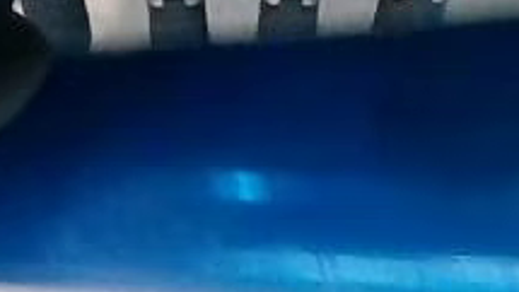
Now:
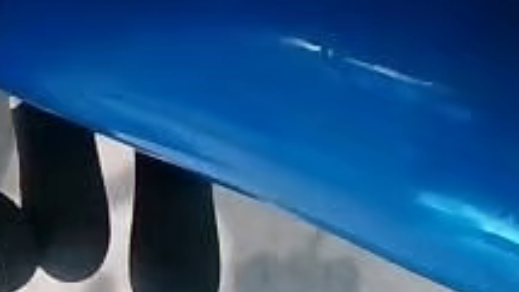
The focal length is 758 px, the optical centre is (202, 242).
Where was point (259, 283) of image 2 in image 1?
hidden
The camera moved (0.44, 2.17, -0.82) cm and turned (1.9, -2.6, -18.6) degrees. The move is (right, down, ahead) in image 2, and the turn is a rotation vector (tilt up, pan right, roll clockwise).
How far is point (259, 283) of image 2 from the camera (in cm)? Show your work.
In image 1: hidden, so can't triangulate
Depth by eye ≈ 42.5 cm
